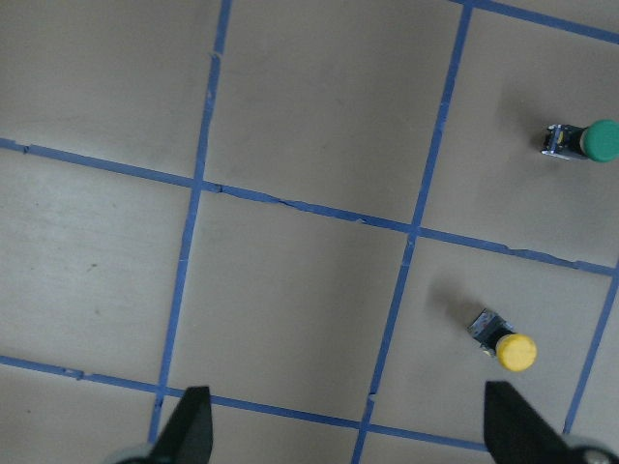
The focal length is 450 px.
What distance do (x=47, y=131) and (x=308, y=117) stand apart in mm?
269

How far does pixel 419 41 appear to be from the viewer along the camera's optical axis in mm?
454

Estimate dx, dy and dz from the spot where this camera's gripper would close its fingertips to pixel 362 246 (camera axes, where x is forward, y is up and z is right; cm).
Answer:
(32.9, 4.3, 4.4)

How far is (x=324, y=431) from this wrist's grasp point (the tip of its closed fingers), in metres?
0.407

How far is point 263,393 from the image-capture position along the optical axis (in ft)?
1.698

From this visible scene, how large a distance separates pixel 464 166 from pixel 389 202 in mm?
88

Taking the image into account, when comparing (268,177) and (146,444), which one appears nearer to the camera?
(268,177)

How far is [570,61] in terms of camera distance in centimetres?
46.0

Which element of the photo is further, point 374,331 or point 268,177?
point 374,331

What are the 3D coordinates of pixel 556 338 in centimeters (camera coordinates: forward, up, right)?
(51.4, -12.1, 28.2)

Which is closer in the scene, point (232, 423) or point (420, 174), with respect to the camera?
point (420, 174)

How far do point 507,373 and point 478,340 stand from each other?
72mm

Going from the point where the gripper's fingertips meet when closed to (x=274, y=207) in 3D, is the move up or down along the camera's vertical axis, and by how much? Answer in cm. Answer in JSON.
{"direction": "up", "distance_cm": 8.6}

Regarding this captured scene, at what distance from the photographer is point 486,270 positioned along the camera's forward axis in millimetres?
497

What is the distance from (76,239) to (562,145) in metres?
0.508

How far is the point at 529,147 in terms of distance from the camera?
475 millimetres

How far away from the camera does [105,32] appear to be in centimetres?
44.6

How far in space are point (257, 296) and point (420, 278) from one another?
0.593 ft

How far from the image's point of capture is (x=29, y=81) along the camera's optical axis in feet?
1.484

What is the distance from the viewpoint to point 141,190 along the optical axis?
47.4cm

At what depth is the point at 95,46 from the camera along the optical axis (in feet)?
1.469

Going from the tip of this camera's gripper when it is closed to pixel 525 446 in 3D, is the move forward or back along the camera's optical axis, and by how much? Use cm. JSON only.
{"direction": "back", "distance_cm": 4.3}

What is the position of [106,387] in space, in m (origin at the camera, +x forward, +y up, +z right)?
(0.512, -0.176, -0.233)

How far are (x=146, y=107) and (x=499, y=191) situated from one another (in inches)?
15.00

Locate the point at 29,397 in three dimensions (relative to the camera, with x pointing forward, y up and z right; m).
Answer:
(0.511, -0.188, -0.322)
